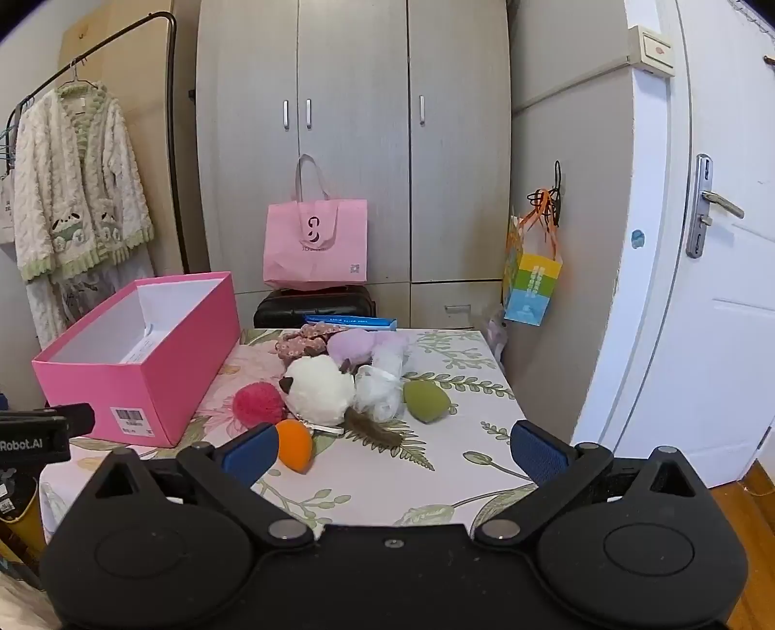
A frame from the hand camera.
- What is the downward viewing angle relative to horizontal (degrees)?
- 23 deg
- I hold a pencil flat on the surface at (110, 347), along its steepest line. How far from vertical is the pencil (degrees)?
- 0 deg
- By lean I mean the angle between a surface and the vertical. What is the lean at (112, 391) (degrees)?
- 2 deg
